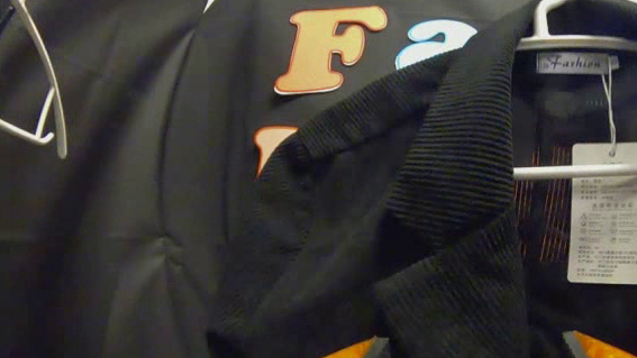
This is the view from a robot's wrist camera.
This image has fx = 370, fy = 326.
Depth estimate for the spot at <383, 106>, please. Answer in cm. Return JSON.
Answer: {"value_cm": 23.6}
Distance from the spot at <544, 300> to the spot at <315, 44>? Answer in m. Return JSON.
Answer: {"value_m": 0.961}
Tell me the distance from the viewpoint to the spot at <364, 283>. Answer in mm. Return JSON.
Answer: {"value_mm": 191}
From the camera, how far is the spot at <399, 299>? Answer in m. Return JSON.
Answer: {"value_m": 0.171}
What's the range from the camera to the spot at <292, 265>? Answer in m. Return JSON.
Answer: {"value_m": 0.212}
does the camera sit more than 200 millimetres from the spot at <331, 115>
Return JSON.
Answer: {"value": true}
